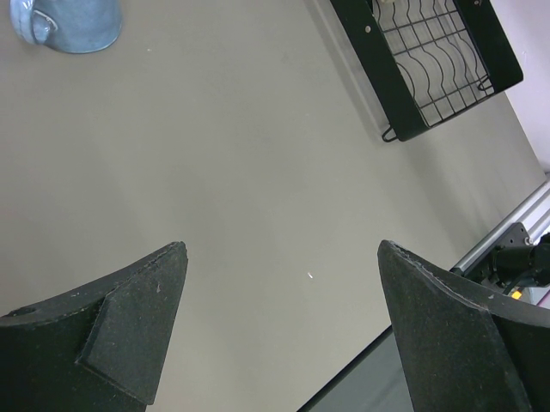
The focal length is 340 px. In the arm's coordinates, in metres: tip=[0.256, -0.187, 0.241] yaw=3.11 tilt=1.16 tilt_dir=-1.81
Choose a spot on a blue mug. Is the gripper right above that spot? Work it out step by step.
Blue mug: at (70, 26)
Spot straight below the gripper: (195, 272)
Gap right in the picture ~ -0.134 m
Gap up in the picture ~ 0.216 m
Picture right, in the arm's axes = (cos(yaw), sin(yaw)) = (cos(3.11), sin(3.11)) = (-1.000, 0.032)
Picture up, in the arm's axes = (-sin(yaw), cos(yaw)) = (-0.032, -1.000)
Move = gap right * picture right + gap up * picture up = -0.134 * (-1.000, 0.032) + 0.216 * (-0.032, -1.000) = (0.127, -0.220) m
Goal = tip + move = (0.256, -0.187) + (0.127, -0.220) = (0.383, -0.407) m
Length of the move = sqrt(0.127**2 + (-0.220)**2) = 0.254 m
Lined up (within 0.02 m)? 0.254 >= 0.02, so no
